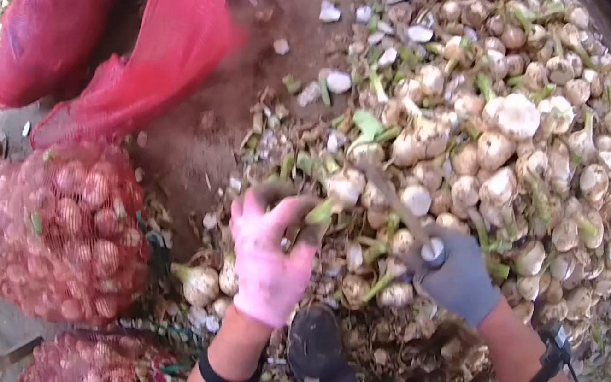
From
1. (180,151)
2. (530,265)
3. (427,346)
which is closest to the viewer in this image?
(530,265)

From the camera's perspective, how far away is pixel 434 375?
1.354ft

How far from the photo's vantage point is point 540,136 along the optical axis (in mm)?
270

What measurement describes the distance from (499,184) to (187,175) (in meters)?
0.50

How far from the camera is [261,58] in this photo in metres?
0.49

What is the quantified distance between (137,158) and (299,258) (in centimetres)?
44.4

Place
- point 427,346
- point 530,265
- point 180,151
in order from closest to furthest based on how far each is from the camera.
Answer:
point 530,265 < point 427,346 < point 180,151

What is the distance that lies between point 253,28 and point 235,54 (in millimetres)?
66

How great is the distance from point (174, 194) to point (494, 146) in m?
0.53

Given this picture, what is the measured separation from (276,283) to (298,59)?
0.41 m

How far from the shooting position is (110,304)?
0.35 m

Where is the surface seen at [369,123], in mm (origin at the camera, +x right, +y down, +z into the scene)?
(99, -105, 424)

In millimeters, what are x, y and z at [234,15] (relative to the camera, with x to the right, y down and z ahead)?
(-153, -364, 495)

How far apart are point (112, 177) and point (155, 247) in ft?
0.52

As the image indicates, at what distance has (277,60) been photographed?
1.595ft

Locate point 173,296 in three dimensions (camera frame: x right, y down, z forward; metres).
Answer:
(-0.252, 0.202, 0.471)

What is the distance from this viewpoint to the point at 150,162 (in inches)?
19.44

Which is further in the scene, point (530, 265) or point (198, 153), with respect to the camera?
point (198, 153)

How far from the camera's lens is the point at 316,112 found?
48.1 centimetres

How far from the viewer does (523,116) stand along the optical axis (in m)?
0.26

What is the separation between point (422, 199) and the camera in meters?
0.37
